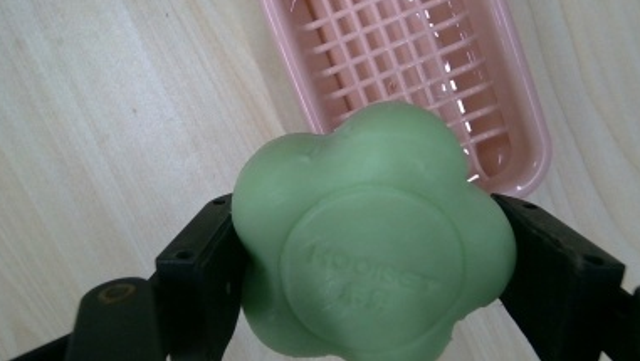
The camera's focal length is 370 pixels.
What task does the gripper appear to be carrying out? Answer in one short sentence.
It seems to be moving a green soap bar to or from a pink soap dish.
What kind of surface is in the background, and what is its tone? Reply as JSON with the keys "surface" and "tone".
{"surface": "wood-grain", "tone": "light"}
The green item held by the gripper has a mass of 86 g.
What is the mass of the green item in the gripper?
86 g
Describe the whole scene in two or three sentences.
A black two-fingered gripper holds a green, flower-shaped soap bar with a round embossed area in its middle. Behind it, a pink dish with a grid insert rests on a pale wood-grain surface.
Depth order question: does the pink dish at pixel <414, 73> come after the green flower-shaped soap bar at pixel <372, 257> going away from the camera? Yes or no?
yes
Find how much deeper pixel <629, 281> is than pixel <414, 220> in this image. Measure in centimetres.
~10.4 cm
